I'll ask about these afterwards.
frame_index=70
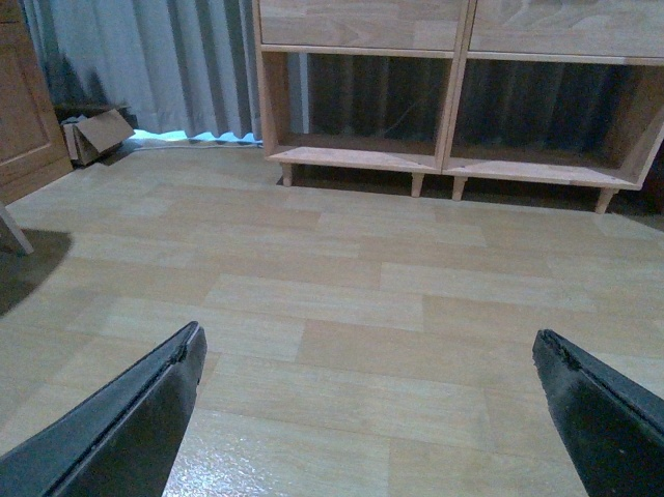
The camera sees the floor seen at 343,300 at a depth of 0.937 m.
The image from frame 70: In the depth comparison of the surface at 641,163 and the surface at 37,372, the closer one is the surface at 37,372.
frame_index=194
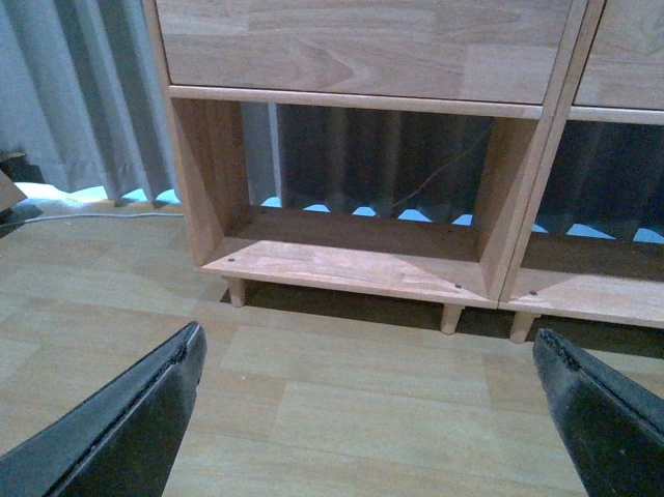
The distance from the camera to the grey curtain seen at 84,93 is 1.062 m.
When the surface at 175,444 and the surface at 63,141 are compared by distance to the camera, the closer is the surface at 175,444.
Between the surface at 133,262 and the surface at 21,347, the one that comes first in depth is the surface at 21,347.
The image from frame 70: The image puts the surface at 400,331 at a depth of 0.855 m.
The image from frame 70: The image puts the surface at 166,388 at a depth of 0.081 m.
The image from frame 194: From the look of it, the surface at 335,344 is 0.818 m from the camera.
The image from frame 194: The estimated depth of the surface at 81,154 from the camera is 1.209 m.
